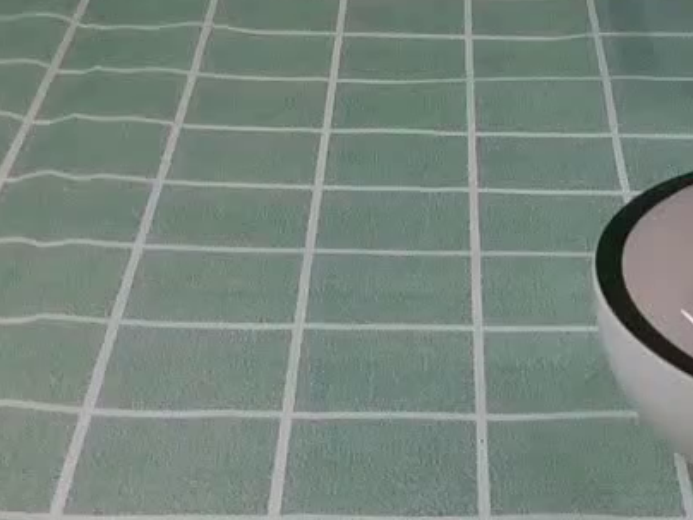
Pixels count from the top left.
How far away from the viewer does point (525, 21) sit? Approx. 23.1in.
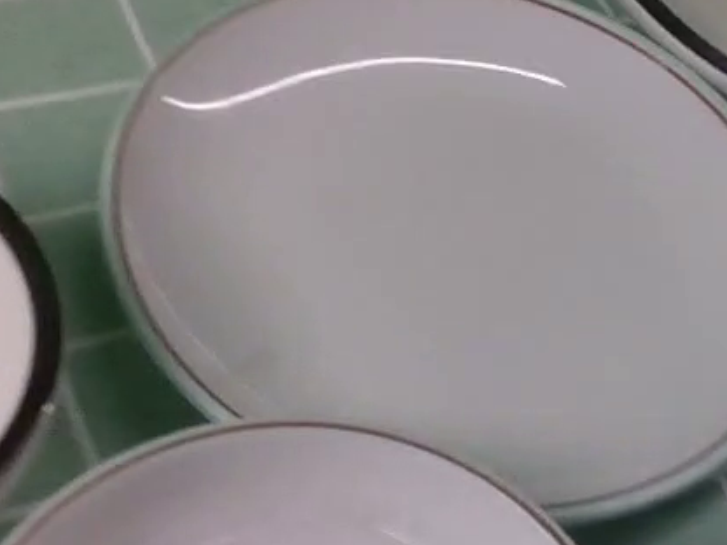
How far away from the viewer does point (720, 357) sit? Approx. 15.4in.
